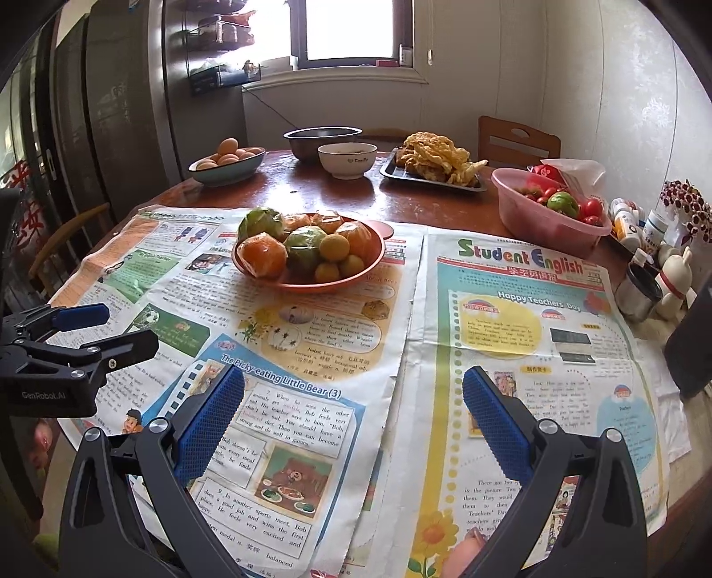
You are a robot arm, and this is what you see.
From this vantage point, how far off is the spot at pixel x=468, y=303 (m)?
0.240
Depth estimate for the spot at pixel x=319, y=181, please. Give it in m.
0.493
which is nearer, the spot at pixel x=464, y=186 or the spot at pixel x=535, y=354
spot at pixel x=535, y=354
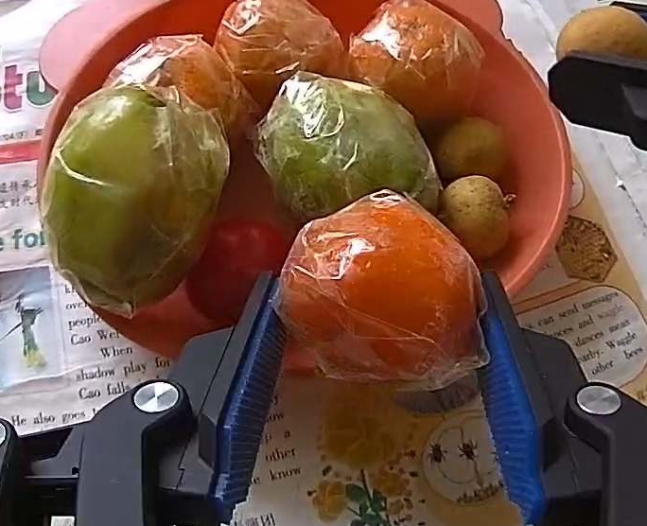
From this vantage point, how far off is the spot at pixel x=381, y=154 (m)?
0.143
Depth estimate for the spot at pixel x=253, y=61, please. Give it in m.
0.164
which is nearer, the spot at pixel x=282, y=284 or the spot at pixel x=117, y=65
spot at pixel x=282, y=284
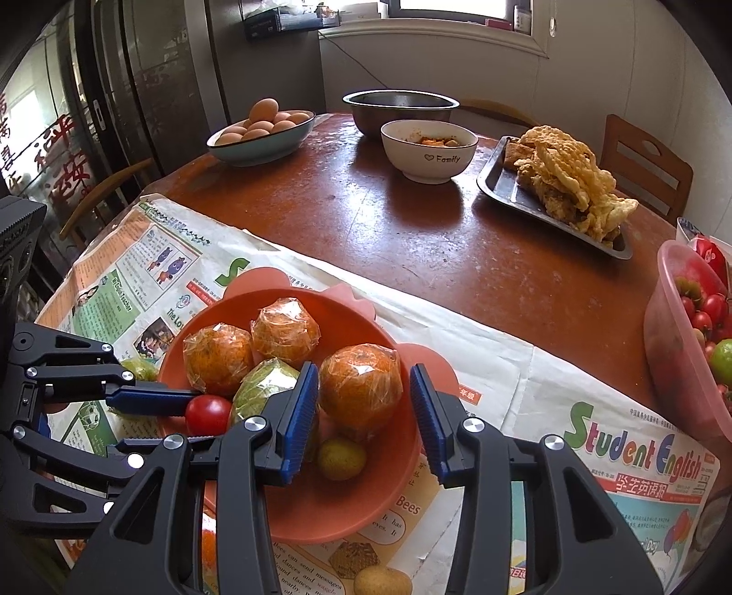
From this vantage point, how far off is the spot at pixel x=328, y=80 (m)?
0.928
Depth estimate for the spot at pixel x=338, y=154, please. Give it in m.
0.373
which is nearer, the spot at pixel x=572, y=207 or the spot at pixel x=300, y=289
spot at pixel x=300, y=289
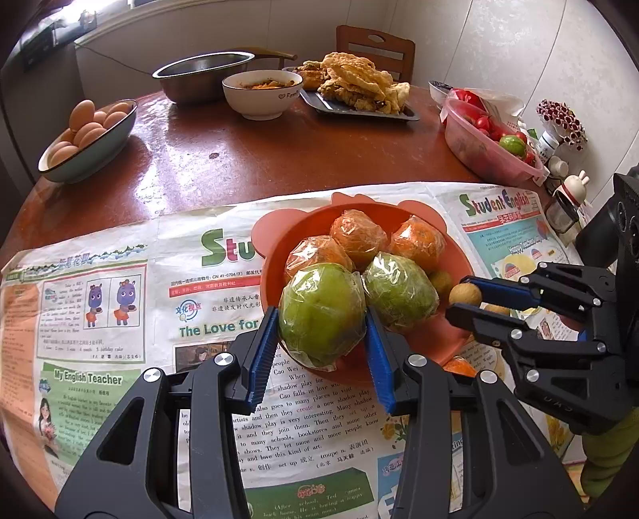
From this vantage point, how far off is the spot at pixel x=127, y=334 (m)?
0.129
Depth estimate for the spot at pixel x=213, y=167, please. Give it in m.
0.236
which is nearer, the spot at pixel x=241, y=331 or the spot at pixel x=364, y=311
spot at pixel x=364, y=311
